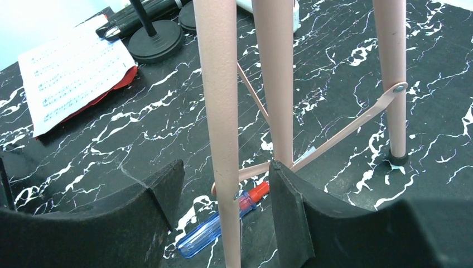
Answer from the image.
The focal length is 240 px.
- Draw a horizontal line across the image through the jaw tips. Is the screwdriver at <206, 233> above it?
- No.
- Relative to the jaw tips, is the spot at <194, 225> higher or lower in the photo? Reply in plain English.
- The spot at <194, 225> is lower in the photo.
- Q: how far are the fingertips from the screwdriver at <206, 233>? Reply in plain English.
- Close to 13.9cm.
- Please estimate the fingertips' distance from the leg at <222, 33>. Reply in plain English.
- That's about 8.5cm.
